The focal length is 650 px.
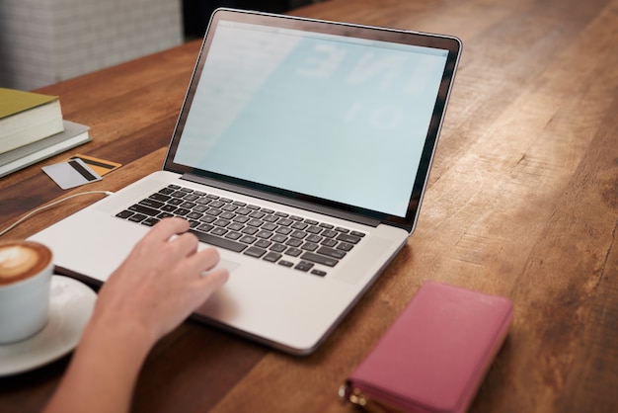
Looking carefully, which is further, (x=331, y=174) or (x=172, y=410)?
(x=331, y=174)

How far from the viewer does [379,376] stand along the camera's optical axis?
56 centimetres

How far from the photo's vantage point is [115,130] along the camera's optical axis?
1.21 metres

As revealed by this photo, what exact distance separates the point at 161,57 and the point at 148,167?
667 millimetres

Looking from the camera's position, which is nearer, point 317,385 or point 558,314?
point 317,385

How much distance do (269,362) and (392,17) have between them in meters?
1.61

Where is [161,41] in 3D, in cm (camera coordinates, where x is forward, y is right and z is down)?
(363, -82, -91)

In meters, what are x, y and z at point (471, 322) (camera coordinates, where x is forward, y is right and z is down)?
(0.64, 0.16, 0.11)

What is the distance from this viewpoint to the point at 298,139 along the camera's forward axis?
90 cm

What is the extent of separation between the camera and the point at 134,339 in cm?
58

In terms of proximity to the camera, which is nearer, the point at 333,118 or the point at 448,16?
the point at 333,118

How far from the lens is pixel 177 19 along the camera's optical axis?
370 cm

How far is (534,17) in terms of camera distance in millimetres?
2152

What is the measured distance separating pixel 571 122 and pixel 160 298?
98 centimetres

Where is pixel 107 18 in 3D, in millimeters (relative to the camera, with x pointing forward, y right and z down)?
(3273, -1011, -942)

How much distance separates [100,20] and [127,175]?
2.49 metres

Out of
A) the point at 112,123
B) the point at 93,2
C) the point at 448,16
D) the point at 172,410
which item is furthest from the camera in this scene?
the point at 93,2

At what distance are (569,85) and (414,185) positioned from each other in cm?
88

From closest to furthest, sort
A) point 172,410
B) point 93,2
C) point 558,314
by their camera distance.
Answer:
point 172,410, point 558,314, point 93,2

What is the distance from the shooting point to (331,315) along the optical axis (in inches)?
26.3

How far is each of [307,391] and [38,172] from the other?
0.65 metres

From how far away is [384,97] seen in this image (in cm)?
87

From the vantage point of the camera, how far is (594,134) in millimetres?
1240
